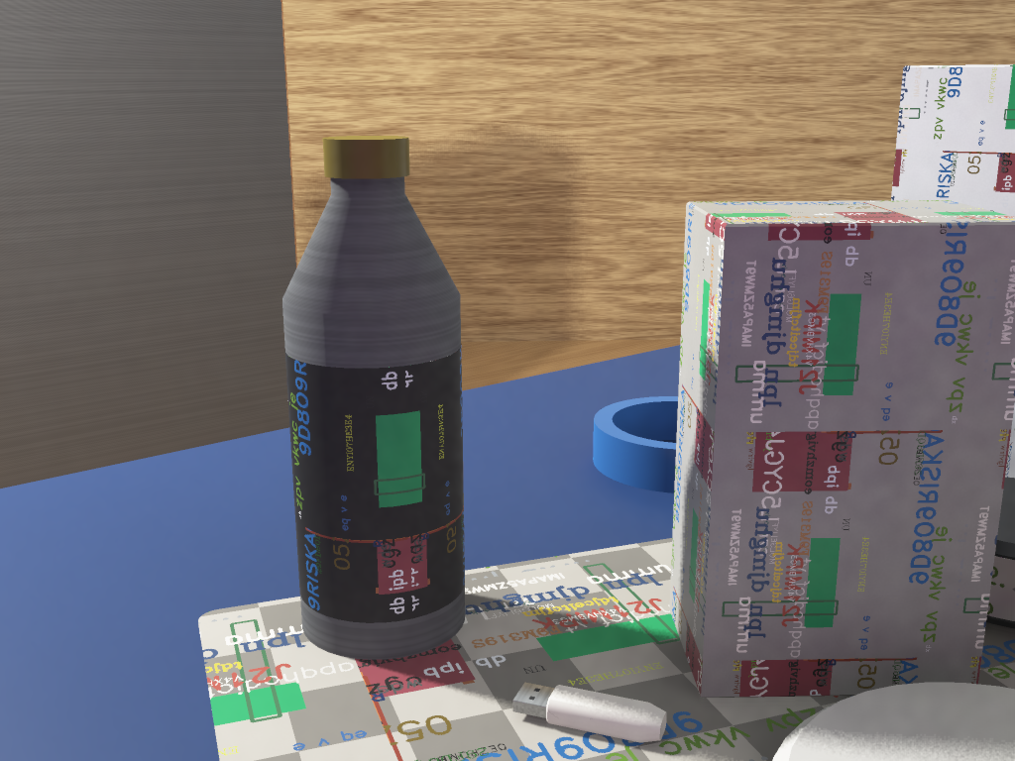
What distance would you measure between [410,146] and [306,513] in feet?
11.165

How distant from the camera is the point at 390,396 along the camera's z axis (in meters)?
0.367

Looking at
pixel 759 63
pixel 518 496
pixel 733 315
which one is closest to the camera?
pixel 733 315

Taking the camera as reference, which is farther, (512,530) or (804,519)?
(512,530)

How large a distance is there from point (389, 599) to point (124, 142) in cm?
129.6

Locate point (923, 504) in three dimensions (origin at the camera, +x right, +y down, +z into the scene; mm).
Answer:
(136, 41, 350)

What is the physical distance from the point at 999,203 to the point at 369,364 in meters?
0.294

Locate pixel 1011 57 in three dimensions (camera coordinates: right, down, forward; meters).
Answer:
(1.726, -1.105, 3.661)

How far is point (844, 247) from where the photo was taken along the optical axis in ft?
1.071

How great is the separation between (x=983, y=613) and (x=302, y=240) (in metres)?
3.545

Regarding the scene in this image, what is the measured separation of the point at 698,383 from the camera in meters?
0.366

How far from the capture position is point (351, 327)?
360 millimetres

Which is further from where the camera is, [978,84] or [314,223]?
[314,223]

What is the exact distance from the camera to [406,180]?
370.5cm

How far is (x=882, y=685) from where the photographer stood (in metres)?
0.368

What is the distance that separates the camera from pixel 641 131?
368.6cm

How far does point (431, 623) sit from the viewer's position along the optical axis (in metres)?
0.398
